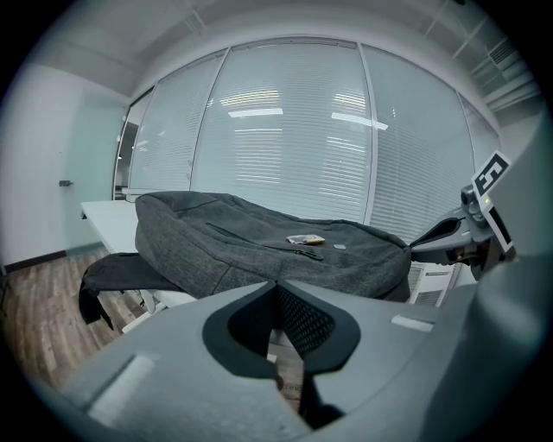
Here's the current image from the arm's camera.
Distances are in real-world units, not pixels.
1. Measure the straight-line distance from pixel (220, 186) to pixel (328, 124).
roughly 73.1 centimeters
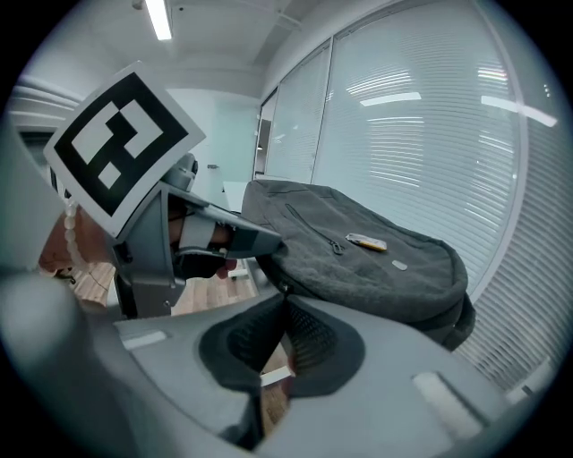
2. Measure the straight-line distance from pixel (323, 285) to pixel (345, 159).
roughly 84.5 centimeters
